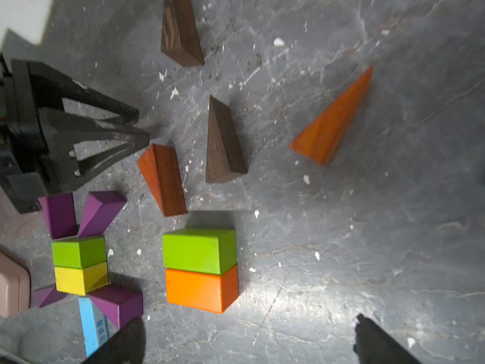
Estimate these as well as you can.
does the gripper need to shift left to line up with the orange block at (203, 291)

yes

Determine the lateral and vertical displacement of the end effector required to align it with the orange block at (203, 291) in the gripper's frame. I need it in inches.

Move the gripper 1.7 in left and 2.4 in down.

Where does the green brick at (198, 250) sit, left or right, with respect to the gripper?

Looks like left.

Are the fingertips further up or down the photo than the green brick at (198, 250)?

The fingertips are further down in the photo.

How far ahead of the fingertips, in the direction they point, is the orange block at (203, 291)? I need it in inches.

The orange block at (203, 291): 2.9 in.

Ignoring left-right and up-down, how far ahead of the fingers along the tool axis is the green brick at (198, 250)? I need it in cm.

8.7 cm.

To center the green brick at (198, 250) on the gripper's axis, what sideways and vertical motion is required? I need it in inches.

To line the gripper up with the green brick at (198, 250) in its own frame, it should move 1.9 in left and 1.2 in down.

